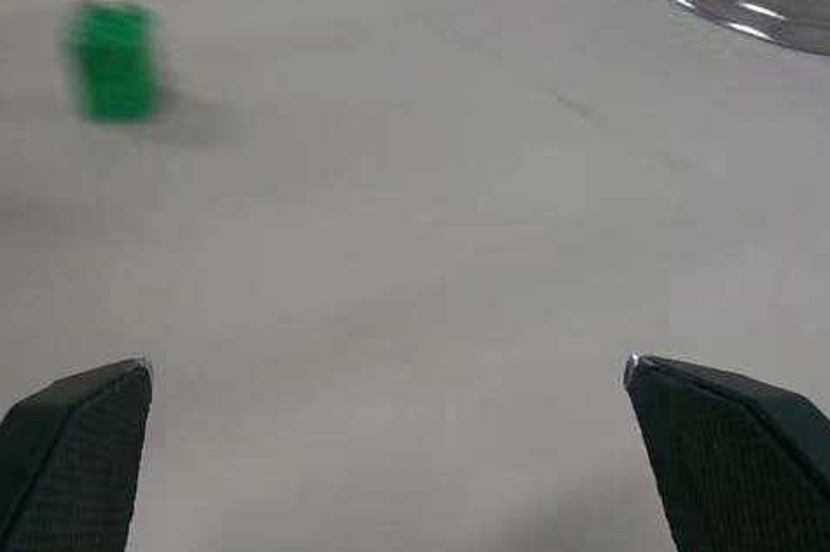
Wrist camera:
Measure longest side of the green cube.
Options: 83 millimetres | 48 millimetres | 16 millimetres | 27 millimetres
48 millimetres
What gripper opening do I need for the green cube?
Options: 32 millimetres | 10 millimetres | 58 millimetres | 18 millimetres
32 millimetres
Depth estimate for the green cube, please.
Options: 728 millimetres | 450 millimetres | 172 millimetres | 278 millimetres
278 millimetres
